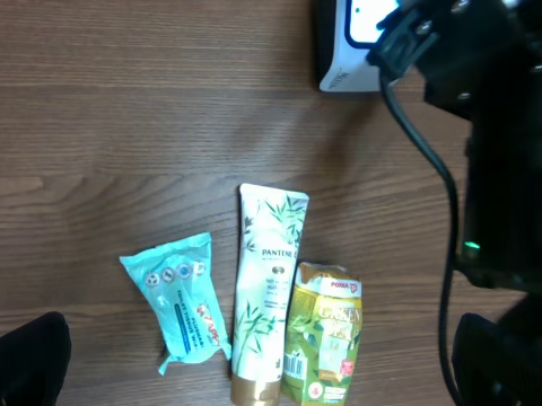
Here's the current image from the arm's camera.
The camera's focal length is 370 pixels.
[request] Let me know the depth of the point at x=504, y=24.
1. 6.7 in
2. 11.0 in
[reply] 1
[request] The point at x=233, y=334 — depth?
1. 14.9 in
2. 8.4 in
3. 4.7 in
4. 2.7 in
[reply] 1
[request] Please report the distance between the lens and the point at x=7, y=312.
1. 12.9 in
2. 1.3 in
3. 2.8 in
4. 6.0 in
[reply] 1
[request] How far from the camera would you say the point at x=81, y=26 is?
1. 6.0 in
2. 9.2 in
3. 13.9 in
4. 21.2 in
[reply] 3
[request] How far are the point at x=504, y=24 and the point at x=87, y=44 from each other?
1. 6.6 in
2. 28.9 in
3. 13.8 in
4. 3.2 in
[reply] 3
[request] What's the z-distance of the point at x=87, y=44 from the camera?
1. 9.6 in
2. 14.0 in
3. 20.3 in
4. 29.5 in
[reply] 2
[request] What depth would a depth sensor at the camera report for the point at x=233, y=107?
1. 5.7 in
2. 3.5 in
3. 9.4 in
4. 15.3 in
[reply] 4
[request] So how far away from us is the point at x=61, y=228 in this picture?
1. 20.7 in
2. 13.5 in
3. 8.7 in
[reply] 2
